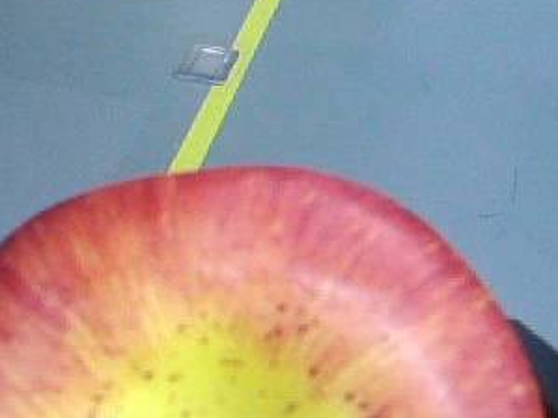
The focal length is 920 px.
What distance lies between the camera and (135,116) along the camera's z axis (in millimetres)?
1847

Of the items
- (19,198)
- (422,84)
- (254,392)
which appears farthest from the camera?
(422,84)

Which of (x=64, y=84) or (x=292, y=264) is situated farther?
(x=64, y=84)

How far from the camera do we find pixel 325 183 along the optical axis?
0.339 ft

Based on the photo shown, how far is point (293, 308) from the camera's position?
0.309ft

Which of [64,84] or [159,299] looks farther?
[64,84]

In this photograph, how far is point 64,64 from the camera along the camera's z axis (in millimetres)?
1966

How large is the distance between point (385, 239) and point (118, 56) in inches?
76.26

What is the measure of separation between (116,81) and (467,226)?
791 millimetres

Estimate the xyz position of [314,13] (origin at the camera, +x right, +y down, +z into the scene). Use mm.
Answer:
(79, -439, 2051)

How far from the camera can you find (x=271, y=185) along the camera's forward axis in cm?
10.2

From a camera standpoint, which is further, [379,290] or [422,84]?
[422,84]

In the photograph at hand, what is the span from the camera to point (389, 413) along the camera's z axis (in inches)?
3.59

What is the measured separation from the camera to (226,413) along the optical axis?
0.298 feet

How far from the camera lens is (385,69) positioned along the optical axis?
1914 millimetres

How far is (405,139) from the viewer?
70.02 inches

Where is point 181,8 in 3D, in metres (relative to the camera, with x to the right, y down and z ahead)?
(-0.224, -0.462, 2.086)

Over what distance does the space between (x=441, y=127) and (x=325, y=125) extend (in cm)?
22.3

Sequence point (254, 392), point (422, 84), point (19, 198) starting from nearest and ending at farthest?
point (254, 392) < point (19, 198) < point (422, 84)

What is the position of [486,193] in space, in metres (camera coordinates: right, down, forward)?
(0.372, -0.030, 1.684)

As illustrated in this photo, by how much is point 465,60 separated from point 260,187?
6.208 ft

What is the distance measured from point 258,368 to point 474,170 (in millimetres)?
1669

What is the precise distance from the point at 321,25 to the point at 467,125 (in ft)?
1.406
